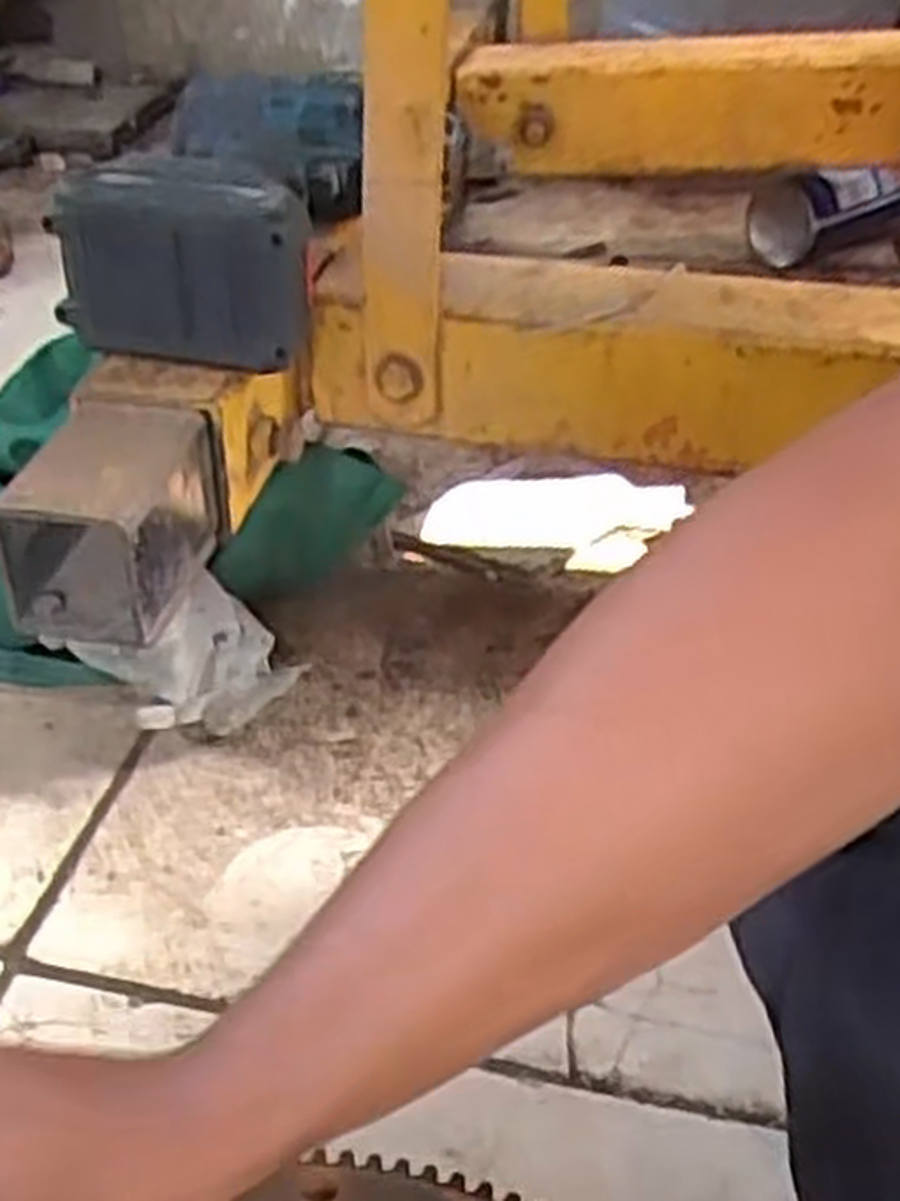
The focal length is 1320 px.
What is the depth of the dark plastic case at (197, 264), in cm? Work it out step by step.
Endpoints: (53, 230), (311, 230)
True size ≈ 11.6 cm
Size in pixels = 311 − 53 = 258 px
Depth = focal length × true size ÷ size in pixels = 1320 × 11.6 ÷ 258 = 59.3 cm
